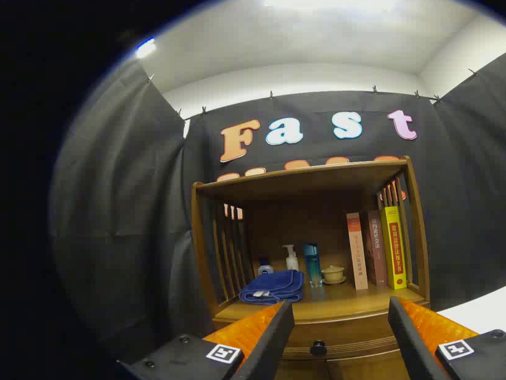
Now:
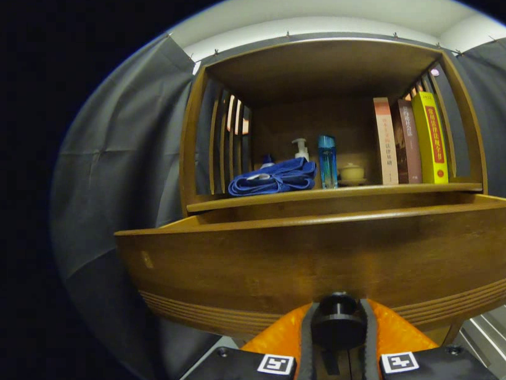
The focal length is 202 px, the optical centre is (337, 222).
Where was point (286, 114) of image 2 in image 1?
[275, 215]
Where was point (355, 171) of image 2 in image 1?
[335, 275]
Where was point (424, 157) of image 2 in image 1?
[388, 266]
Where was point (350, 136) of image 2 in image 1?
[331, 237]
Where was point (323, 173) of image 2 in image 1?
[310, 273]
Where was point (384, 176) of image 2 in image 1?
[357, 284]
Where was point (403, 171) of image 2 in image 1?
[373, 275]
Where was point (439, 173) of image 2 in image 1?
[399, 281]
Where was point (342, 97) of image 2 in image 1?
[322, 198]
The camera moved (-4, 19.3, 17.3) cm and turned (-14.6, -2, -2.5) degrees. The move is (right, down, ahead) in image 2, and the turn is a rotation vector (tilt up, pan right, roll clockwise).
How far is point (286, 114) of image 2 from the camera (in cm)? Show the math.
Same point in image 1: (275, 215)
Lens distortion: too large to triangulate
Depth by eye ~ 60.0 cm
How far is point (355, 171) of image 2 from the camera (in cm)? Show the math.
Same point in image 1: (335, 275)
Lens distortion: too large to triangulate
Depth by eye ~ 56.3 cm
